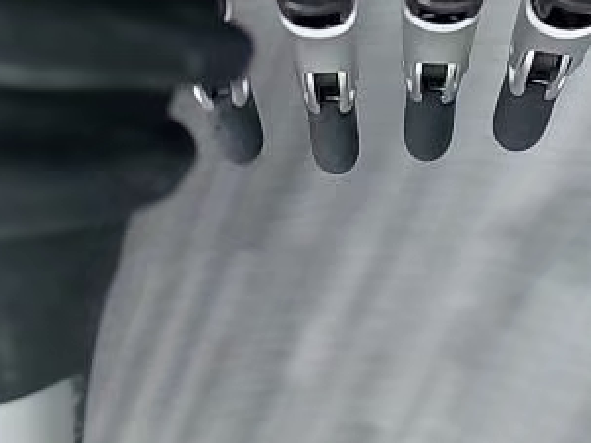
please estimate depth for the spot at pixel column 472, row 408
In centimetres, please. 60.6 centimetres, roughly.
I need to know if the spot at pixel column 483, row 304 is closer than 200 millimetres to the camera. nope
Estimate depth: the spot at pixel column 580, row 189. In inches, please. About 22.6 inches.
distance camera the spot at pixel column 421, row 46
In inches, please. About 6.2 inches from the camera.
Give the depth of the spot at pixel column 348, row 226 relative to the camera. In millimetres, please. About 665 millimetres.
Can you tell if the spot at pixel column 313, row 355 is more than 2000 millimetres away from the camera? nope
